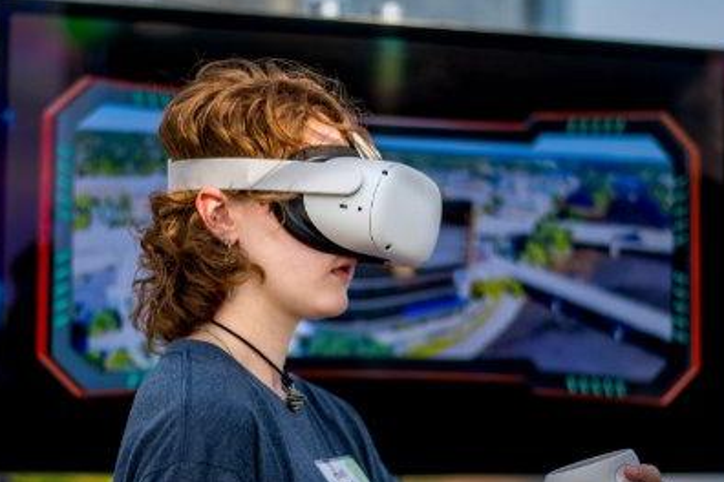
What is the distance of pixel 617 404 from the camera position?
2.98m

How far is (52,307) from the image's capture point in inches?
105

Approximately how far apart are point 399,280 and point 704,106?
640 millimetres

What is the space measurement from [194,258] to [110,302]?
50.3 inches

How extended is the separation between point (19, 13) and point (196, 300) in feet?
4.26

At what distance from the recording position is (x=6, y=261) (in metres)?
2.62

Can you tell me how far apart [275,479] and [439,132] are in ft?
5.22

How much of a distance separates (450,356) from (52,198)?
2.47 ft

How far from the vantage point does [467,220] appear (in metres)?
2.94

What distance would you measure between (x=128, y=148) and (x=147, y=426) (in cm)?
143

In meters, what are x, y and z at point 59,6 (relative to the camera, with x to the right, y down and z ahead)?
(-0.49, -0.38, 2.67)

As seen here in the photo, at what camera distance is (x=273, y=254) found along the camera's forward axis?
1502mm

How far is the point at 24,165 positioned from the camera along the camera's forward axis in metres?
2.65

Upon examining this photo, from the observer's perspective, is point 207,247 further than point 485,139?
No

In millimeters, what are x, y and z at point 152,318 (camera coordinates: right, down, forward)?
(-192, 71, 1526)

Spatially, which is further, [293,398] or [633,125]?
[633,125]

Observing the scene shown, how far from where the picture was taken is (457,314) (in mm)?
2944

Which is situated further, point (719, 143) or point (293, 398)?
point (719, 143)

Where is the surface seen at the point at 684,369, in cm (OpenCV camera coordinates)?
(58, 23, 301)

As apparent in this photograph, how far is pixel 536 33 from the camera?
295 centimetres

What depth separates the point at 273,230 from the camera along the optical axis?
1512mm
